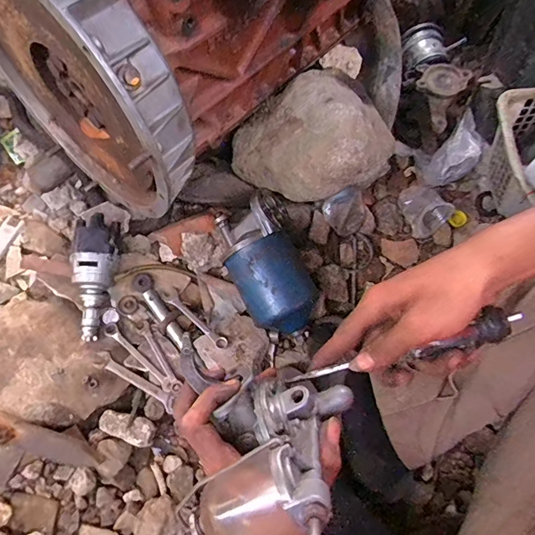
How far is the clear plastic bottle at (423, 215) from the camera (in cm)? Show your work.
Opposite edges: (403, 190), (439, 229)
Physical span ≈ 9.6 cm
Span in pixels = sqrt((439 - 403)^2 + (229 - 190)^2) = 53 px
Focal length ≈ 410 px
Distance from the camera = focal length * physical span / span in pixels = 410 * 9.6 / 53 = 74.3 cm
